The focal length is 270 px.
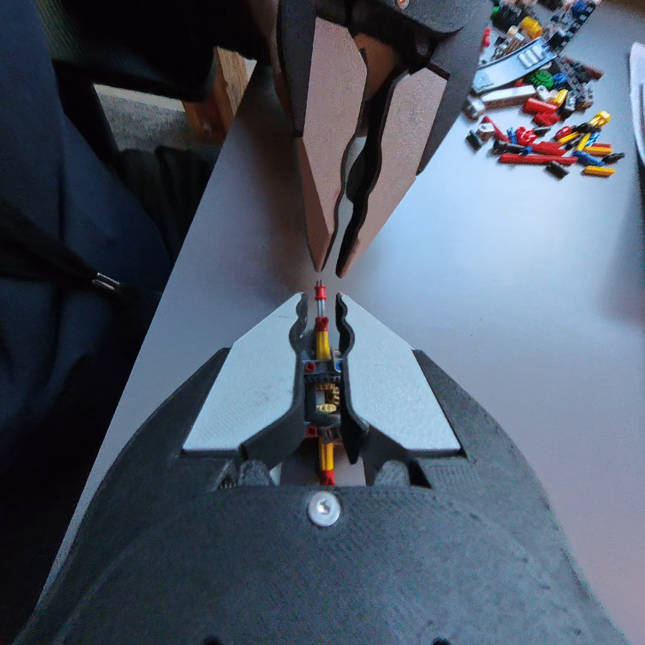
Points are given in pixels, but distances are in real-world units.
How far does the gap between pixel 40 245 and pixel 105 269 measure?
4.4 cm

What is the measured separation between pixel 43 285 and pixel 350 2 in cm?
20.8

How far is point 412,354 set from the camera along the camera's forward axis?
0.09 metres

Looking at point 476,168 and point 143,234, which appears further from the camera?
point 143,234

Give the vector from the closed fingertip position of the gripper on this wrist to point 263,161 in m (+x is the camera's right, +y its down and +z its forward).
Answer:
(-0.044, -0.106, 0.049)

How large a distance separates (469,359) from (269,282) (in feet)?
0.46

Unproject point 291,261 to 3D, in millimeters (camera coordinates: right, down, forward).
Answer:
(-21, -42, 184)

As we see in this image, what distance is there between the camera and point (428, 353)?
174 millimetres

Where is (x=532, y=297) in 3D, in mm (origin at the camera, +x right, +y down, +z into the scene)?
(147, -18, 189)

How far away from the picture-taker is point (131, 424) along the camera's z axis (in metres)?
0.15

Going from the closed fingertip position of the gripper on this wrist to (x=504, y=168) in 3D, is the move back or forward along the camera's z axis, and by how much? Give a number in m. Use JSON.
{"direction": "forward", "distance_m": 0.065}

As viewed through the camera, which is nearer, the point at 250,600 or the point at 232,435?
the point at 250,600

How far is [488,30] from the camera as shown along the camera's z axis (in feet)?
0.80

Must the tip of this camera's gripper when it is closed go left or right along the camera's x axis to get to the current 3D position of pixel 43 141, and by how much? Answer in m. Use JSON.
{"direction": "left", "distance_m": 0.163}

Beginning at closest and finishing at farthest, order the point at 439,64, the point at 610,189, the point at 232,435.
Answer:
the point at 232,435 → the point at 439,64 → the point at 610,189

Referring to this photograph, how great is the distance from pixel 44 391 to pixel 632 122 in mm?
500

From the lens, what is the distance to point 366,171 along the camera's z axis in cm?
14.3

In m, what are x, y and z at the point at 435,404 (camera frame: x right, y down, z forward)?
(0.031, 0.023, 0.075)

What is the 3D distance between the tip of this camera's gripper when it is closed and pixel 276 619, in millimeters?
128

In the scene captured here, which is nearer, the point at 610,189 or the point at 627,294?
the point at 627,294

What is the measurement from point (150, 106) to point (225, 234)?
1.31m

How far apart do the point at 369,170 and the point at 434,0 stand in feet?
0.21

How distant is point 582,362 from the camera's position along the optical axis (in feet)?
0.59

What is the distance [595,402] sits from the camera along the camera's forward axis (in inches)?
6.82

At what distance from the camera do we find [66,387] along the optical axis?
17.2 centimetres

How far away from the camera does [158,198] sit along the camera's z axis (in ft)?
1.00

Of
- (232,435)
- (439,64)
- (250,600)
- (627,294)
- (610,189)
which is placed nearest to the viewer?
(250,600)
